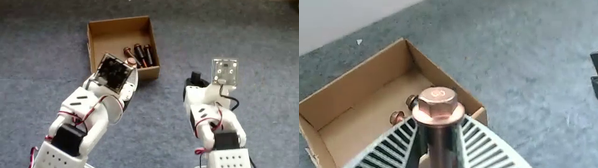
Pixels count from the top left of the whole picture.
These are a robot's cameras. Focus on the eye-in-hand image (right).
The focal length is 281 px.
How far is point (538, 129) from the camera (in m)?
0.30
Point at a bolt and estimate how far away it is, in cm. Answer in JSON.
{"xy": [438, 108], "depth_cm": 11.1}
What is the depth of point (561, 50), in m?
0.36
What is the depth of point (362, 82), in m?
0.34
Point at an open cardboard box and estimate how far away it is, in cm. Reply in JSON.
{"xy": [355, 86], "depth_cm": 34.1}
